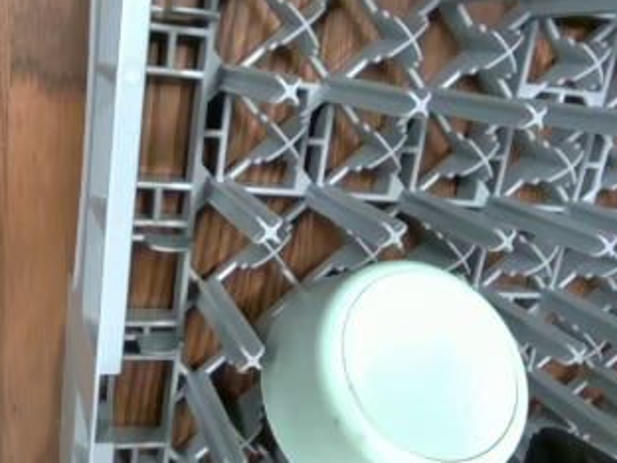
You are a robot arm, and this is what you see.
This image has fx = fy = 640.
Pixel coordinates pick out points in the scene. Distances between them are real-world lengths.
spatial distance the spot at pixel (608, 18) to the spot at pixel (133, 200) ... 28.5 cm
which nearer the spot at pixel (133, 200) or the spot at pixel (560, 149) ... the spot at pixel (133, 200)
the spot at pixel (329, 198) depth beyond the spot at pixel (345, 313) ... 4.9 cm
